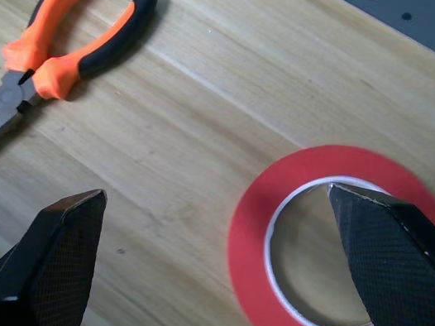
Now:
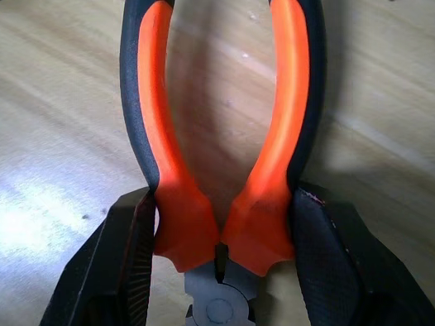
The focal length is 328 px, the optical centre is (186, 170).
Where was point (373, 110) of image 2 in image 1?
[96, 10]
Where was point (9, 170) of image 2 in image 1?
out of view
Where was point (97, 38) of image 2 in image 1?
out of view
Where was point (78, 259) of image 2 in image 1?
on the gripper
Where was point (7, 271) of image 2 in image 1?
out of view
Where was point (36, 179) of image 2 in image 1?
out of view
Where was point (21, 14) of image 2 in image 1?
out of view
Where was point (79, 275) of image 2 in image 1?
on the gripper
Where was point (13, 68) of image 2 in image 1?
out of view
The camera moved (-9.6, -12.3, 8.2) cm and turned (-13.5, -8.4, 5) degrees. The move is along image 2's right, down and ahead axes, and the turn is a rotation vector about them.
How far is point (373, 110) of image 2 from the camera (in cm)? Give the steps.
Same point in image 1: (96, 10)
Lens distortion: small
Without the rotation = (96, 10) rotated by (13.5, 8.4, -5) degrees = (118, -84)
Disparity in x = 118 - 373 = -255 px
Pixels from centre = 118 - 186 = -68 px
Depth = (focal length * move right - pixels from centre * move ahead) / disparity = (328 * (-9.6) - (-68) * 8.2) / (-255) = (-3148.8 - (-557.6)) / (-255) = -2591.2 / (-255) = 10.2 cm
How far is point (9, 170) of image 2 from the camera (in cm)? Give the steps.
Same point in image 1: out of view, so can't triangulate
Estimated depth ≈ 12.3 cm
